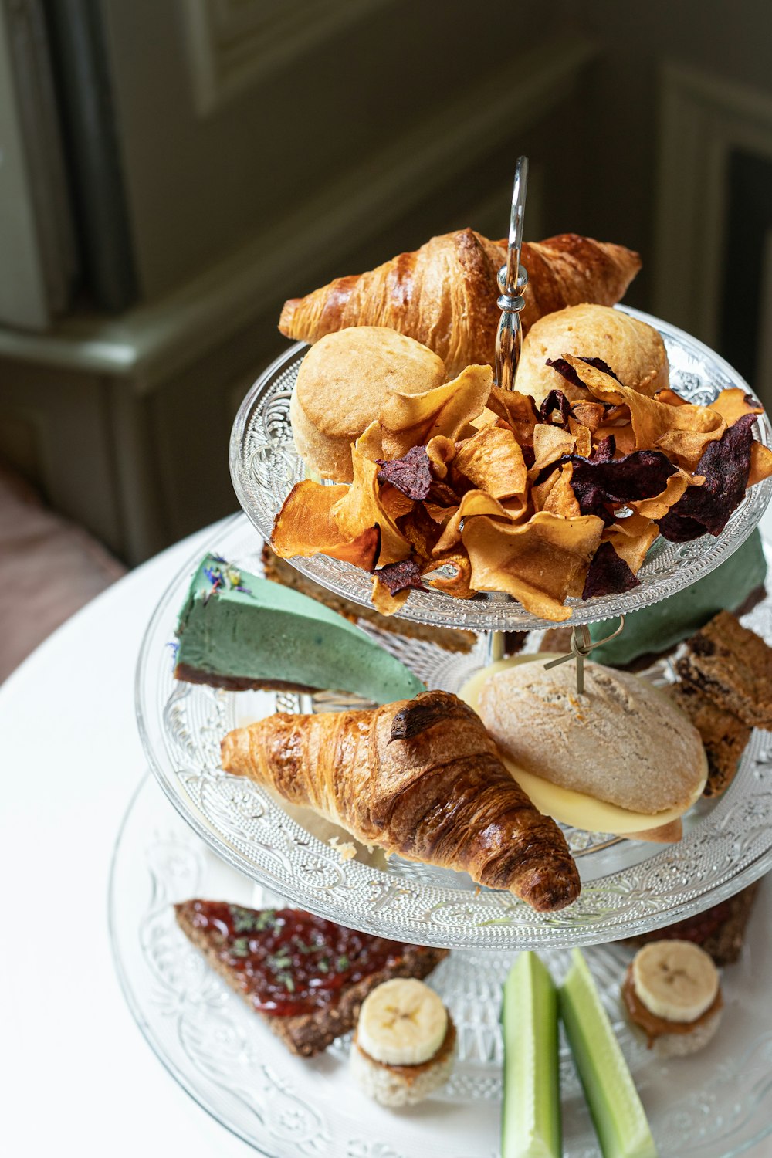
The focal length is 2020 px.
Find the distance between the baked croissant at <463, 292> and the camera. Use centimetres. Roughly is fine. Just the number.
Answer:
69
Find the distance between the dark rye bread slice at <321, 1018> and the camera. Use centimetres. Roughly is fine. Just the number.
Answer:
79
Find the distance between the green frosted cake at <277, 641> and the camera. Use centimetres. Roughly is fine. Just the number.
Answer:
78
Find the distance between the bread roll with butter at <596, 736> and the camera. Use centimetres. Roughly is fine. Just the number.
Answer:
71
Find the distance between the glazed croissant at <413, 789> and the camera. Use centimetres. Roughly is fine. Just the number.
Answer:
68
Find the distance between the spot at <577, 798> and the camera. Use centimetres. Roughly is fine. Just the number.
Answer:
71
